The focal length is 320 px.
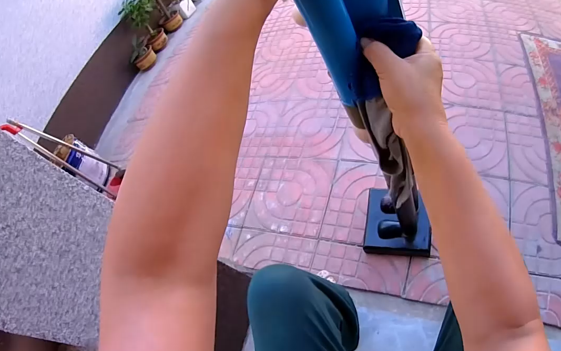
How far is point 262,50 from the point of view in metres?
1.686

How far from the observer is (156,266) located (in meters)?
0.184

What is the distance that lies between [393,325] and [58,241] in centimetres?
82.1

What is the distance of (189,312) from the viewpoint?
0.618 ft

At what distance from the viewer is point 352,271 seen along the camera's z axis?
901mm

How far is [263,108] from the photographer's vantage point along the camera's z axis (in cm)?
143.9

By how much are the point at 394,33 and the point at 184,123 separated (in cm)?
21.7

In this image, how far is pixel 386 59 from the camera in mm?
284

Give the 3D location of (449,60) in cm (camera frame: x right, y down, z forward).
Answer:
(69.8, -52.1, 118.5)

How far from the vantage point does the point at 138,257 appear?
0.597 ft

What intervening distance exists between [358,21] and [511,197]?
2.692ft

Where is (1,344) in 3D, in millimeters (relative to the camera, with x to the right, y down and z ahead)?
(-1295, 662, 897)

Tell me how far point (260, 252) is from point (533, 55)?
1.420m

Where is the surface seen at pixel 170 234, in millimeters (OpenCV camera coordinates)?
(-68, 34, 189)

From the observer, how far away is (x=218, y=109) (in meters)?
0.204

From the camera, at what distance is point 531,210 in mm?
768
